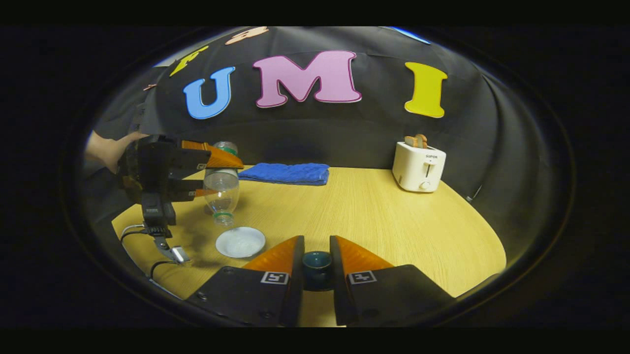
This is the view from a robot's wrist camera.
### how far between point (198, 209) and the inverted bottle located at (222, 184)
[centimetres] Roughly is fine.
29

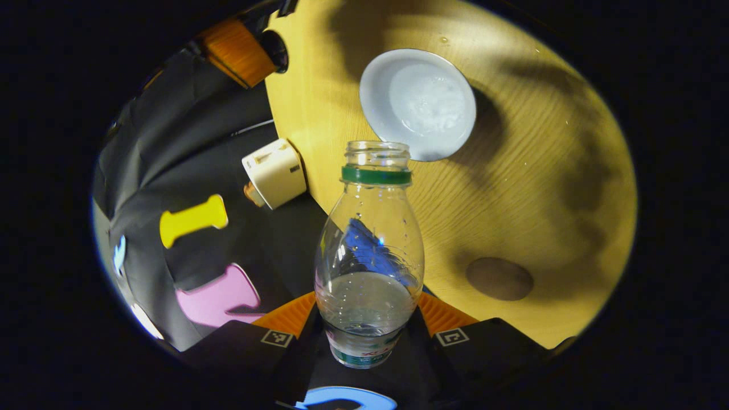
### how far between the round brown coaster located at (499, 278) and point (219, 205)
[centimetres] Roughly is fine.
72

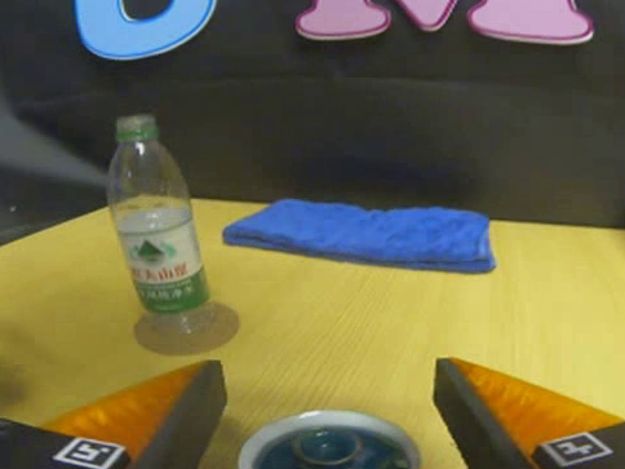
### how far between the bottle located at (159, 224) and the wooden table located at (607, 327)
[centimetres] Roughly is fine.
41

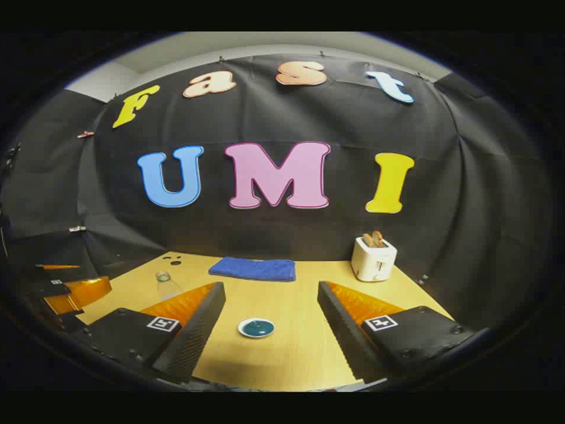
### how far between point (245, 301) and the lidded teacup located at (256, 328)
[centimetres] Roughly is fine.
15

